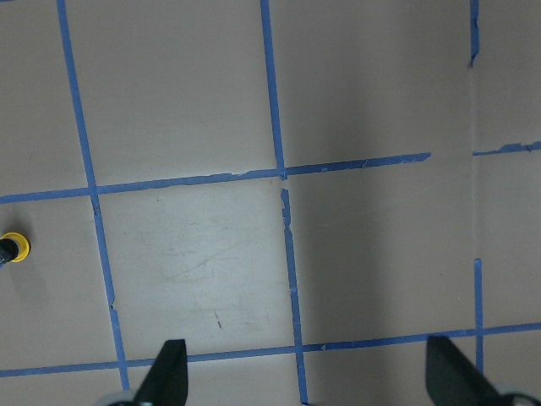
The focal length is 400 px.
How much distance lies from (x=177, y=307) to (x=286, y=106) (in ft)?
0.979

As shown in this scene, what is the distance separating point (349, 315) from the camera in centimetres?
52.7

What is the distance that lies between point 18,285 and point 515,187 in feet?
2.155

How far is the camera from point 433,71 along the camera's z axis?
1.539 feet

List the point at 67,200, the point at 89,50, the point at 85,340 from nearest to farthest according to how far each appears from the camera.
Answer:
the point at 89,50, the point at 67,200, the point at 85,340

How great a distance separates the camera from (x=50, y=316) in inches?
20.89

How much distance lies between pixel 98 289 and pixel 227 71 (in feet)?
1.079

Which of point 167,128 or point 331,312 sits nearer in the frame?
point 167,128

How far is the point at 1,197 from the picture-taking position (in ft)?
1.651

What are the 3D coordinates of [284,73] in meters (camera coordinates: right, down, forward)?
(0.009, -0.155, 0.472)

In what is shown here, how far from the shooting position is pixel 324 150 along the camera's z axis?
1.602 feet

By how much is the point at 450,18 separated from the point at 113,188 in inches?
17.90

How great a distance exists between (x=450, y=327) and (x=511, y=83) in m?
0.319

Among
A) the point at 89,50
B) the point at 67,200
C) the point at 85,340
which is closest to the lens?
the point at 89,50

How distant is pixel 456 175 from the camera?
1.616ft

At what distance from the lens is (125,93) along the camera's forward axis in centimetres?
47.7

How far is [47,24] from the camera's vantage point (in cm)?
46.3

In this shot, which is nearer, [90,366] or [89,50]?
[89,50]

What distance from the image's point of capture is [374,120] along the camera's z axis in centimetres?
48.1

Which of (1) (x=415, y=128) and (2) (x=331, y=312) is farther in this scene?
(2) (x=331, y=312)

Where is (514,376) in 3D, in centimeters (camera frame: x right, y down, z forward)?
(32.7, 23.9, 54.2)

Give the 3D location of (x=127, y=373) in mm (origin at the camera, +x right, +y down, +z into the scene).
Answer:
(-207, 235, 545)

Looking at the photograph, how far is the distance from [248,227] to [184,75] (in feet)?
0.662
